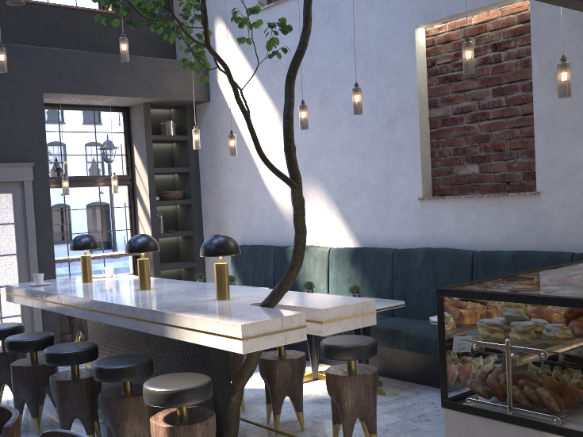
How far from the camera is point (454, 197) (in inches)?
251

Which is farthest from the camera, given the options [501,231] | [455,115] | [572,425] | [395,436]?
[455,115]

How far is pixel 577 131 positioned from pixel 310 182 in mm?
3047

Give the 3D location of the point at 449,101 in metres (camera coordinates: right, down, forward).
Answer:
(1.45, -1.07, 6.58)

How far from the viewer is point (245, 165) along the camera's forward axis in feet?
28.5

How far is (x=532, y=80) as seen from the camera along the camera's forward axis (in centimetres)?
579

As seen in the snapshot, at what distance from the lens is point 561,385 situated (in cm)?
229

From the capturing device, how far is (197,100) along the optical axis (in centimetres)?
904

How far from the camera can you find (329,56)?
7.50 metres

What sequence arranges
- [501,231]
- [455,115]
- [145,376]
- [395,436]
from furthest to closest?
[455,115]
[501,231]
[395,436]
[145,376]

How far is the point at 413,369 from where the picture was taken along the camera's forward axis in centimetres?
617

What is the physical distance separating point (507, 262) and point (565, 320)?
370cm

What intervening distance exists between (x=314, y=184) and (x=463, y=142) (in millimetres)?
1865

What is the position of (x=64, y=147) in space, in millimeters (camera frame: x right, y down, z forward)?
(-2821, -878, 8642)

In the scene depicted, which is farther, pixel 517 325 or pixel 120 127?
pixel 120 127

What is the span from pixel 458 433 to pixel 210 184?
23.0 feet

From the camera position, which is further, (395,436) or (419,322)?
(419,322)

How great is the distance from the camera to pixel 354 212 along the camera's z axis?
7.35 metres

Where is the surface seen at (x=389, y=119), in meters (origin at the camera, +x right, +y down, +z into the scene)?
(0.95, -0.96, 6.93)

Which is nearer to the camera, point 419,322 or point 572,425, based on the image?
point 572,425

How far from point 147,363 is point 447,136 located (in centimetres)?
372

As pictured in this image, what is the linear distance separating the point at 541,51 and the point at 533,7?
1.18 ft

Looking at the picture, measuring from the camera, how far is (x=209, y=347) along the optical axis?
447 cm
